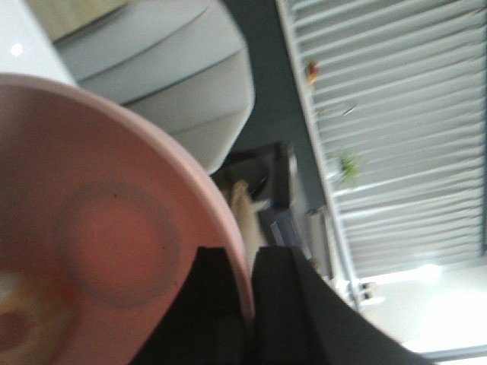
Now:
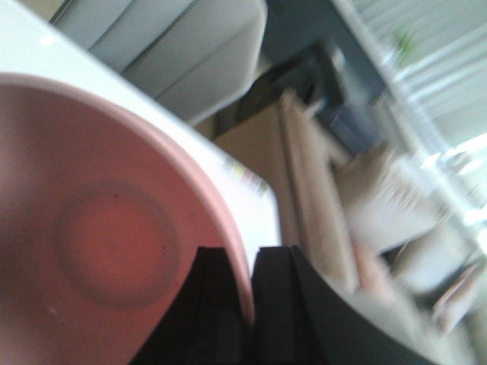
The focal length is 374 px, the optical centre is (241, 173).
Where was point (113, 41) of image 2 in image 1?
[101, 83]
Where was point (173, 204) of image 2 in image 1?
moved
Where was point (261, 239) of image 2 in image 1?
hidden
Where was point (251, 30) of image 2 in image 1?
[234, 119]
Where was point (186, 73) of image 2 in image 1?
hidden
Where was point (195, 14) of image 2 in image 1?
[190, 87]
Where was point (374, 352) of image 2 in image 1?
on the gripper
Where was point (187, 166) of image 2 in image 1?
moved
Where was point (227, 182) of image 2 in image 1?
hidden
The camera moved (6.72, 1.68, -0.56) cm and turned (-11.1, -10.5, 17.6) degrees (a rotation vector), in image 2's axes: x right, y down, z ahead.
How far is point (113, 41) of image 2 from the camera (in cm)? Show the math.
Same point in image 1: (101, 83)
Lens distortion: small
Corrected for the turn = (101, 83) rotated by (11.1, 10.5, -17.6) degrees = (137, 48)
Parallax in x = 137 − 113 = 24 px
Pixels from centre = 137 − 241 = -104 px
Depth = (focal length × move right − pixels from centre × move ahead) ÷ parallax = (374 × 6.72 − (-104) × (-0.56)) ÷ 24 = (2513.28 − 58.24) ÷ 24 = 2455.04 ÷ 24 = 102.3 cm
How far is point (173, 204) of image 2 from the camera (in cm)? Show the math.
Same point in image 1: it moved, so can't triangulate
Estimated depth ≈ 14.9 cm
